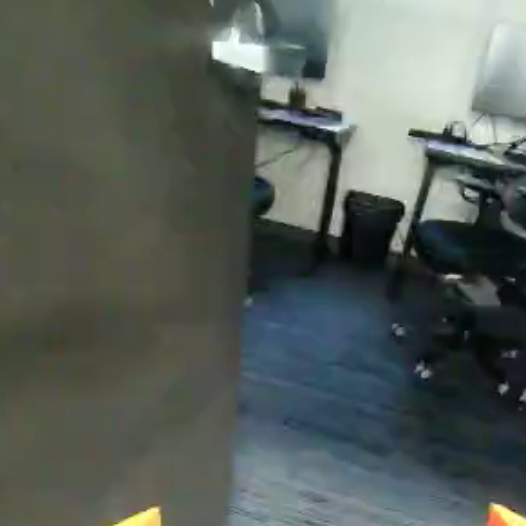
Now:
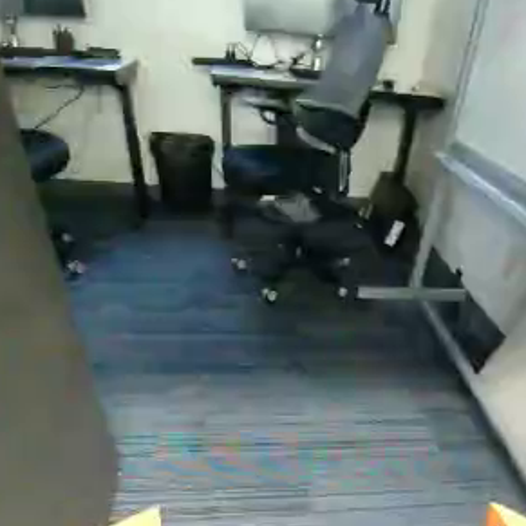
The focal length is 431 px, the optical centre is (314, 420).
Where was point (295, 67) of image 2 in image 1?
[512, 151]
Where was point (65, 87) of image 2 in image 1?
[287, 139]
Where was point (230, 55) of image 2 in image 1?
[447, 131]
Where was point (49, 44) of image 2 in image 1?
[284, 99]
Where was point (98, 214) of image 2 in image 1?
[278, 254]
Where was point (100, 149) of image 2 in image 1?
[298, 197]
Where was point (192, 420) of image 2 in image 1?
[312, 492]
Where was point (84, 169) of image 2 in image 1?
[278, 212]
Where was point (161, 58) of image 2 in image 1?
[379, 125]
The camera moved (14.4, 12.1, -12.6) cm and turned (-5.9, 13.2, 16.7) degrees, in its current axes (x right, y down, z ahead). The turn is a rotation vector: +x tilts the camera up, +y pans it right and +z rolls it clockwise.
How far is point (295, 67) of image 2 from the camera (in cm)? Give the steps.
Match in image 1: (512, 151)
Lens distortion: small
Without the rotation = (512, 151) rotated by (5.9, -13.2, -16.7) degrees = (322, 70)
Parallax in x = 322 - 295 = 27 px
Pixels from centre = 322 - 314 = 8 px
Depth = (focal length · move right - pixels from centre · move ahead) / parallax = (431 · 14.4 - 8 · (-12.6)) / 27 = (6206.4 - (-100.8)) / 27 = 6307.2 / 27 = 233.6 cm
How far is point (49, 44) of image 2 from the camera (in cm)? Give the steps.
Match in image 1: (284, 99)
Lens distortion: too large to triangulate
Depth ≈ 227.9 cm
